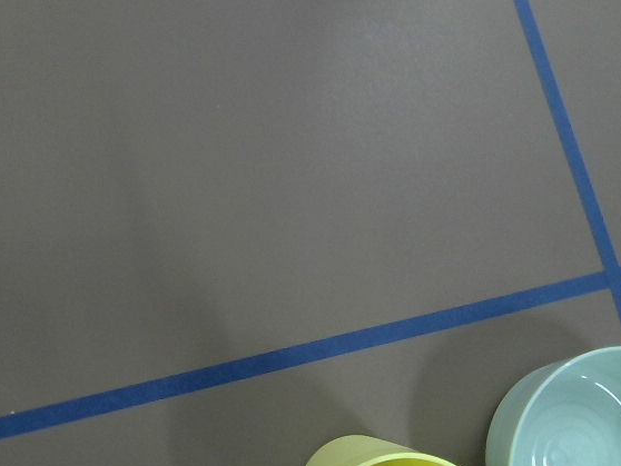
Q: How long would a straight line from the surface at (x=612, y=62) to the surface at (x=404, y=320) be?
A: 208 millimeters.
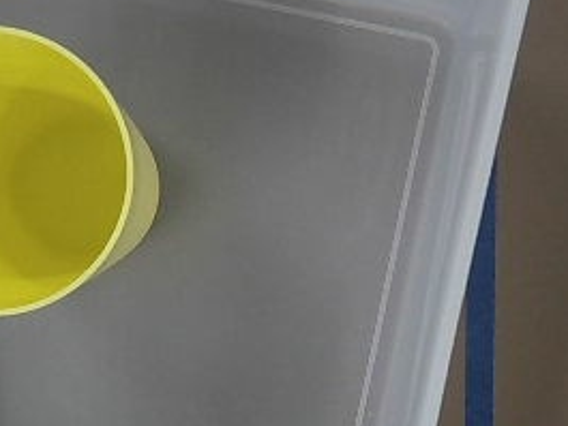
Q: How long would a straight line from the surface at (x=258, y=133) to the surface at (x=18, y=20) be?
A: 93 millimeters.
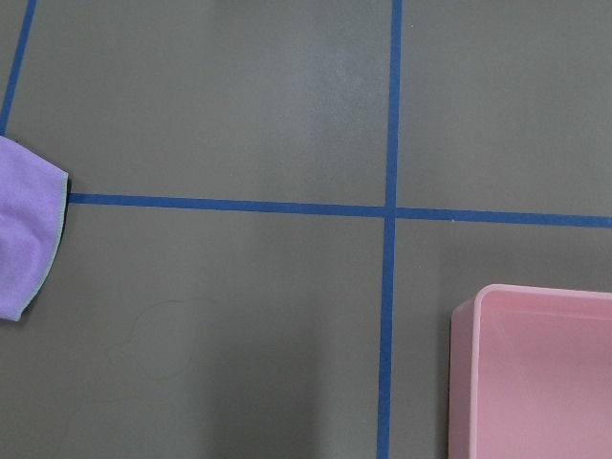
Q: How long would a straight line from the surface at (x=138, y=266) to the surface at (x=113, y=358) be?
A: 86 millimeters.
